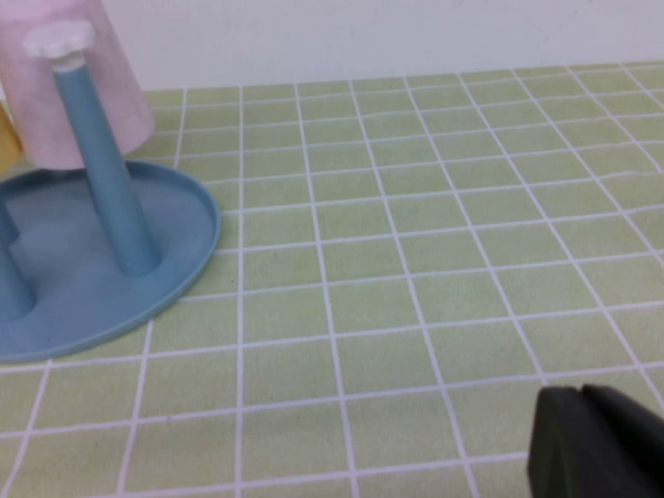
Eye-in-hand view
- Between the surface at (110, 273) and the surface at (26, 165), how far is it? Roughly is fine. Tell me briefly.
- Around 0.14m, point to point.
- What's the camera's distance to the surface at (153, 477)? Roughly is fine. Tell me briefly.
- Roughly 0.28m from the viewpoint.
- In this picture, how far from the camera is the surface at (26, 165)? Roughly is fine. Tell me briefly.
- Depth: 0.47m.
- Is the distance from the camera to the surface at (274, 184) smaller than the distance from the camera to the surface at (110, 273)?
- No
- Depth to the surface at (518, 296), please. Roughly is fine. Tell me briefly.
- Approximately 0.37m.
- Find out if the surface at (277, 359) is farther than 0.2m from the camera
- Yes
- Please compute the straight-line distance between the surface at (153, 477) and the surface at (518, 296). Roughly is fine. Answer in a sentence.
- It's about 0.22m.
